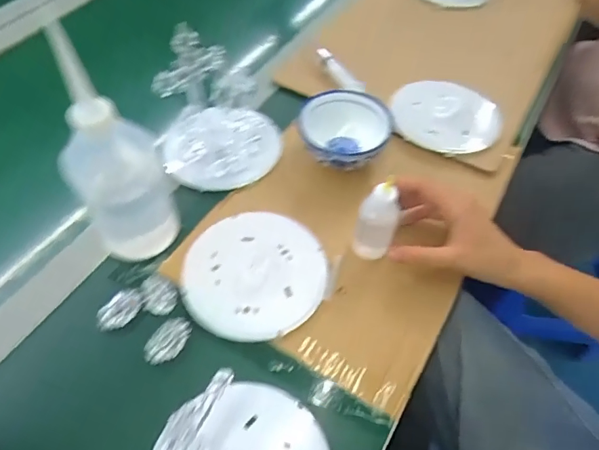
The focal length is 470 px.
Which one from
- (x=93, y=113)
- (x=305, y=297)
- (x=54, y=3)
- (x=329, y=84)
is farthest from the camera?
(x=54, y=3)

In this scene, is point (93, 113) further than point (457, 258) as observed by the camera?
No

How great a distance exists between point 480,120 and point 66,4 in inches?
39.64

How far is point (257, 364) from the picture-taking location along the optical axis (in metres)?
0.386

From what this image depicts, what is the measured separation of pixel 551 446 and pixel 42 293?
1.743 feet

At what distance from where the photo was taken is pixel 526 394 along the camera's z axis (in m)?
0.511

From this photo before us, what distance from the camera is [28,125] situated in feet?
1.780

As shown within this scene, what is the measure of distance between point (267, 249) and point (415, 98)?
0.910 ft

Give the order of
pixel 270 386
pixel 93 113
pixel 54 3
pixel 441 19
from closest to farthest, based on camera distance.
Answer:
pixel 93 113
pixel 270 386
pixel 441 19
pixel 54 3

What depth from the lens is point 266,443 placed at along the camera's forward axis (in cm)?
34.8

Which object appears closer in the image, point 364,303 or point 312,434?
point 312,434

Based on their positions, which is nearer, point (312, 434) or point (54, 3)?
point (312, 434)

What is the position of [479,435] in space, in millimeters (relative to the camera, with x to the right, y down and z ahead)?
(188, 220, 486)

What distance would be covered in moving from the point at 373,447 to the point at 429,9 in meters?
0.713

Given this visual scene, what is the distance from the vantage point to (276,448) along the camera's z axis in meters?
0.347

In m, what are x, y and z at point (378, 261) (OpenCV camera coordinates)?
(0.075, 0.035, 0.444)

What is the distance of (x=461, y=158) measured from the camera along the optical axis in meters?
0.514

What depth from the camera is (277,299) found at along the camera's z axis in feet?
1.355

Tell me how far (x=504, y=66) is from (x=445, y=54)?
0.364 feet

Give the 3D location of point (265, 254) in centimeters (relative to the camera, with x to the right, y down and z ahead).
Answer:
(-3.2, 2.8, 44.2)

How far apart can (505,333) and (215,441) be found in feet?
1.220

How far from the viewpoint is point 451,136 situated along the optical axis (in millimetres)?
539

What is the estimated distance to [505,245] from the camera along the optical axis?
0.412 metres
